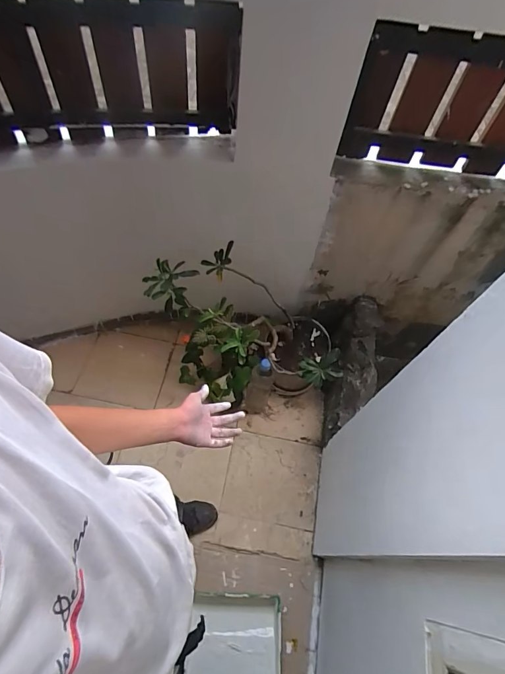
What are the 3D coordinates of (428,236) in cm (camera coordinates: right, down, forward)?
(52.5, -29.8, 120.3)

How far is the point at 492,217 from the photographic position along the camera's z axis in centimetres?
112.4

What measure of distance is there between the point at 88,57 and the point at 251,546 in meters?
1.416

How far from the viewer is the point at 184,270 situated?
1136 millimetres

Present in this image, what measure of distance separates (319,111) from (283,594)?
137.6cm

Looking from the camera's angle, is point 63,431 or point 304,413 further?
point 304,413

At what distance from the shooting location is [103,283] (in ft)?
4.215

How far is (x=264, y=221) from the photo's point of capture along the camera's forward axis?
4.085ft

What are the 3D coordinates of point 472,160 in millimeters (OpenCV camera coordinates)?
(572, -458, 1060)

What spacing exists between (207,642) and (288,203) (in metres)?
1.321

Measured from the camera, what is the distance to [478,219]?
113.0 cm

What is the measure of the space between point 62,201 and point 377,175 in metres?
0.882

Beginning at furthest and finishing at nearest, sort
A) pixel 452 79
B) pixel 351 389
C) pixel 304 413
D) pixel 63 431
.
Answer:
pixel 304 413 → pixel 351 389 → pixel 452 79 → pixel 63 431

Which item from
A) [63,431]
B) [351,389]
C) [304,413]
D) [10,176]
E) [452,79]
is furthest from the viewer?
[304,413]

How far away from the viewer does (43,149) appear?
989 millimetres

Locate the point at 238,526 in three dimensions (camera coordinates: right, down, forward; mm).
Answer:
(-49, 648, 1283)

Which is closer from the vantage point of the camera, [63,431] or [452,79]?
[63,431]

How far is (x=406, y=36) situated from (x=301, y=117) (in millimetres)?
255

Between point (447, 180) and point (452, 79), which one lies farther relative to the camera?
point (447, 180)

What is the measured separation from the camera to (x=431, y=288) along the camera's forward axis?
1.397 m

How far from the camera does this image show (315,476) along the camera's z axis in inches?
54.55

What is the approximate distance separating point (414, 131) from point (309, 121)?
27.2cm

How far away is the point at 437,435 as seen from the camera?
0.686 m
